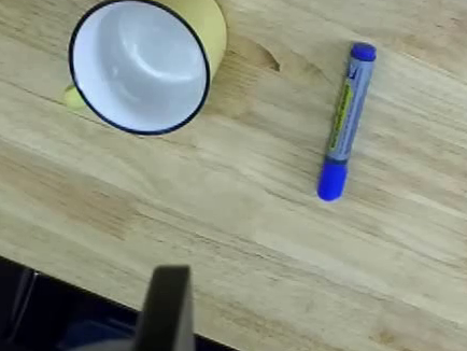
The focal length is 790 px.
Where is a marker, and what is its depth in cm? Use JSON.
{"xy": [364, 52], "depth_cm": 56.4}
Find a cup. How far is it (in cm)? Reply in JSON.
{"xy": [149, 41], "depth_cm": 59.6}
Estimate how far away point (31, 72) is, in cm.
63.6
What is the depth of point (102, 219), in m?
0.695
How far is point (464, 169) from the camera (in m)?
0.609
